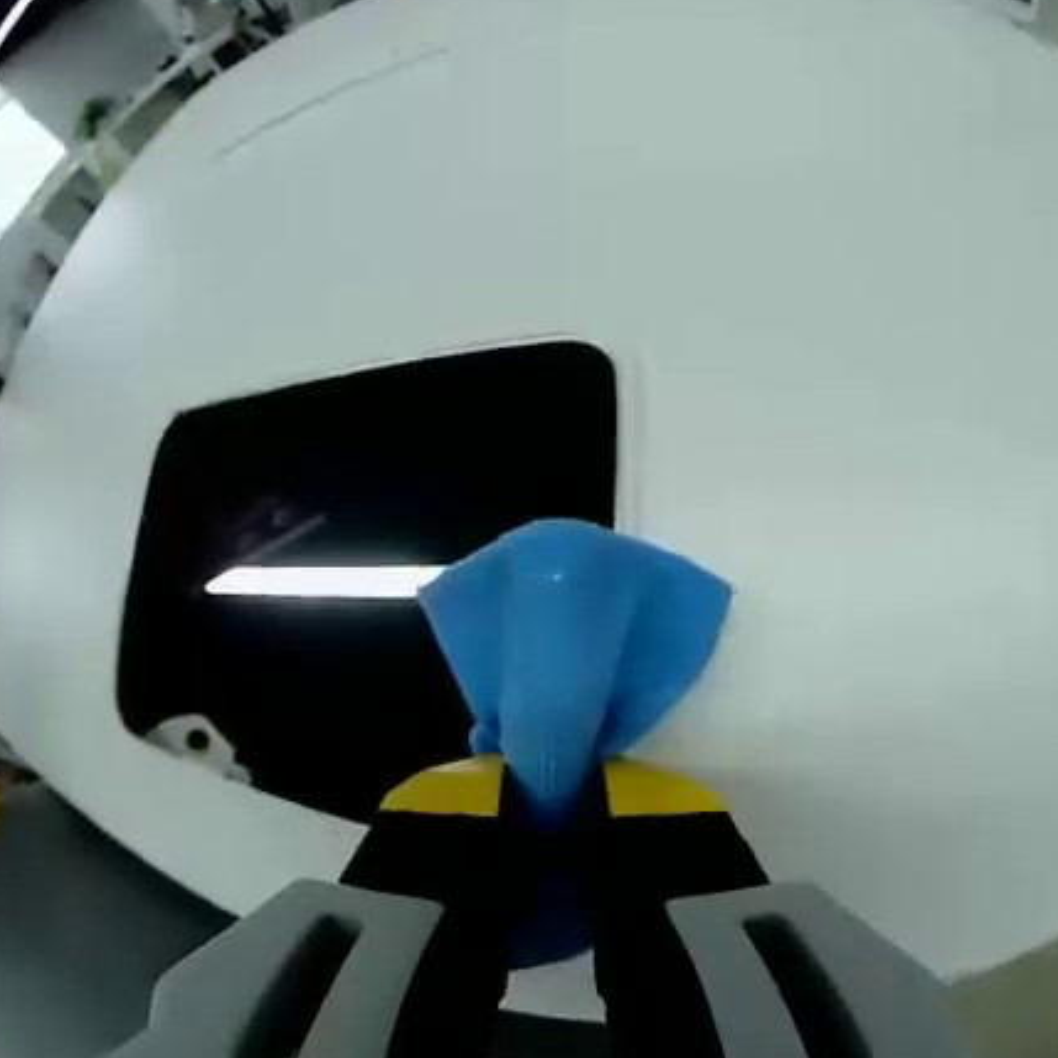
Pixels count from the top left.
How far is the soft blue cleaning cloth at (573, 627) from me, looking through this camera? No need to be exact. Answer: About 10 centimeters from the camera.
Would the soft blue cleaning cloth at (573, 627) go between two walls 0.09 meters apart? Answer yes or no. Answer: yes
